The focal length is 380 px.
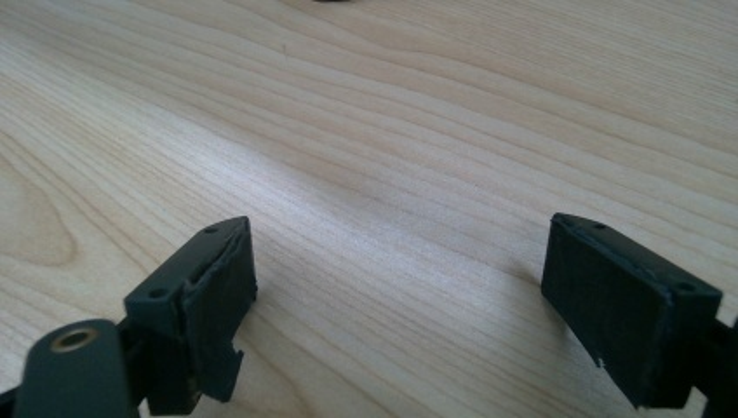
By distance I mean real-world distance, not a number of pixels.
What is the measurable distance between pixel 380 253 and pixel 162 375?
62mm

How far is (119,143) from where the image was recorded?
0.13 m

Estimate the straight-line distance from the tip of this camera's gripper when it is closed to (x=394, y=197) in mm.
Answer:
11

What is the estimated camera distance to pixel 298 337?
9.8 centimetres

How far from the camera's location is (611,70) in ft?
0.47

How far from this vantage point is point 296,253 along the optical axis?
10.9cm

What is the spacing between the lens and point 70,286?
10.4cm

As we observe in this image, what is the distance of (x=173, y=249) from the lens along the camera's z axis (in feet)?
0.36

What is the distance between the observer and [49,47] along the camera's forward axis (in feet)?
0.50

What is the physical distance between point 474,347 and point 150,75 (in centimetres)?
14.8

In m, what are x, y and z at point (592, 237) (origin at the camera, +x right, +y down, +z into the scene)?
(0.044, 0.006, 0.074)

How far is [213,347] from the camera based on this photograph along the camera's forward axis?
68mm

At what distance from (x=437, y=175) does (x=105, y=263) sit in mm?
102

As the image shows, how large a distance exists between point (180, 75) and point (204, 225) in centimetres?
6.8

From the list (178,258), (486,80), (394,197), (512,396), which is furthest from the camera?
(486,80)

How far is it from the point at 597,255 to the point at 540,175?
5.6cm

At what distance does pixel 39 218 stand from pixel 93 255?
0.077 feet

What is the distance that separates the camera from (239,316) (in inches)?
3.16

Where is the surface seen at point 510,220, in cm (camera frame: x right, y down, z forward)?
(4.3, 0.4, 11.4)

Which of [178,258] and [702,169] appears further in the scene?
[702,169]

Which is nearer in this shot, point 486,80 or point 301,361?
point 301,361

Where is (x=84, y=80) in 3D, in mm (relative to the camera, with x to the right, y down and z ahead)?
(-108, -48, 142)

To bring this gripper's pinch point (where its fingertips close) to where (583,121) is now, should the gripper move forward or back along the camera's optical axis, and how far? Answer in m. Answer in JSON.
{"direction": "forward", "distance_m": 0.020}

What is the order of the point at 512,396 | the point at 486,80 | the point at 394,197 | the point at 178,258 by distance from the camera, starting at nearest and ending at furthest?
1. the point at 178,258
2. the point at 512,396
3. the point at 394,197
4. the point at 486,80

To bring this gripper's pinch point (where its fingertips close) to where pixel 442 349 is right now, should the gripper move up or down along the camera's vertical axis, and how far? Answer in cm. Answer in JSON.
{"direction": "down", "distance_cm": 2.9}

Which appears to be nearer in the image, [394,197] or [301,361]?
[301,361]

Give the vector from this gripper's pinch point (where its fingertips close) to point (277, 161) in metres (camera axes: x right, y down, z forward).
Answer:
(-0.039, -0.022, 0.012)
